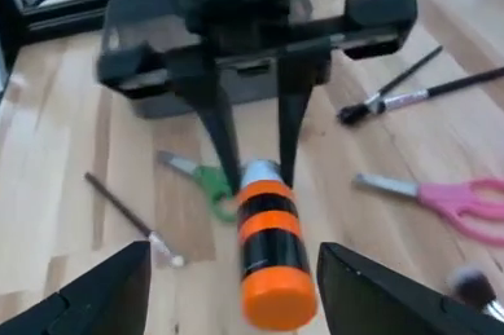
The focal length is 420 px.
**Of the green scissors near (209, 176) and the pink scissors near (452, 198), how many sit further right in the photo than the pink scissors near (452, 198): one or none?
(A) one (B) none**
B

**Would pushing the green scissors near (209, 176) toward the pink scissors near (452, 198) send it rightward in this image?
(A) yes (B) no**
A

